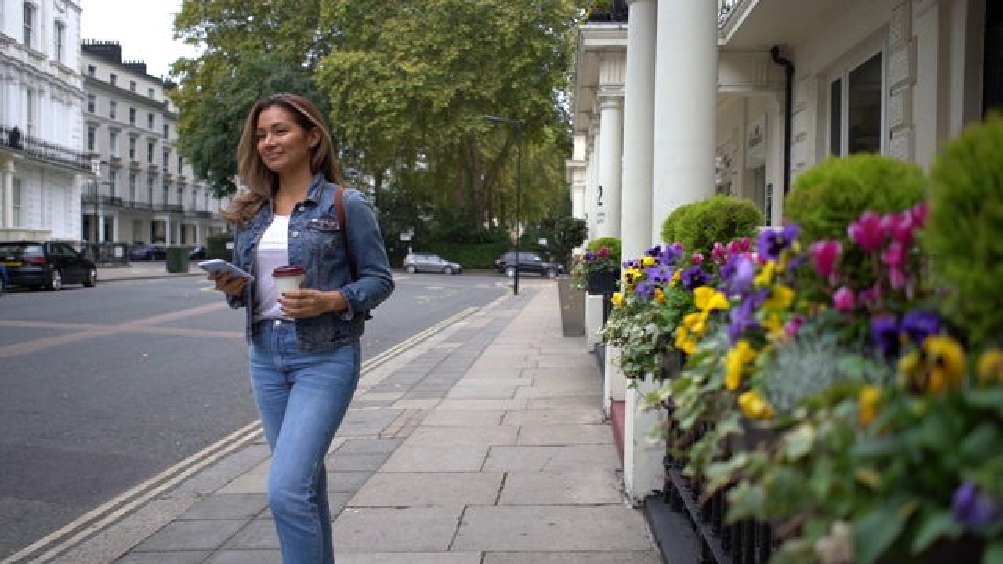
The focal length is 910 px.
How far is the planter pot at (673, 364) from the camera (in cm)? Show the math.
Edge pixels: (673, 349), (673, 378)
Actual span ≈ 10.0 cm
Span in pixels = 378 - 349 = 29 px
Distance from the camera = focal length × actual span / span in pixels = 910 × 10.0 / 29 = 313.8 cm
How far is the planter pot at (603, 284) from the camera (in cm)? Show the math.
Edge pixels: (586, 281), (618, 281)
Actual span ≈ 32.7 cm
Span in pixels = 618 - 586 = 32 px
Distance from the camera = focal length × actual span / span in pixels = 910 × 32.7 / 32 = 929.9 cm
